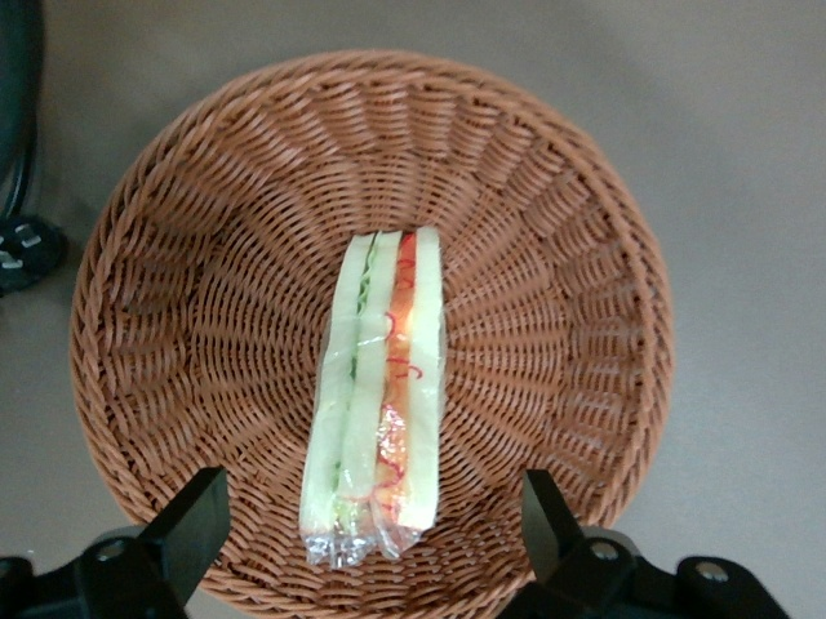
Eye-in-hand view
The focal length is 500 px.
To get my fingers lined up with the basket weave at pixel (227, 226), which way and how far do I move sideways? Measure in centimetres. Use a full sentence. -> Measured left/right from the fingertips, the basket weave at pixel (227, 226) sits 9.1 cm to the left.
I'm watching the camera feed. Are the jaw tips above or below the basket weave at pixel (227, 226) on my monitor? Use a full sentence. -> The jaw tips appear below the basket weave at pixel (227, 226) in the frame.
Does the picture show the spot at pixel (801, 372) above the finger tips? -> Yes.
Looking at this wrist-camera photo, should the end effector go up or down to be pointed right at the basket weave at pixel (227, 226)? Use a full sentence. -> In image space, the end effector points at the basket weave at pixel (227, 226) after moving up.
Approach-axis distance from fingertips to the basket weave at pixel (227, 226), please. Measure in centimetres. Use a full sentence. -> Along the gripper's pointing direction, the basket weave at pixel (227, 226) lies ahead of the fingertips by 12.7 cm.
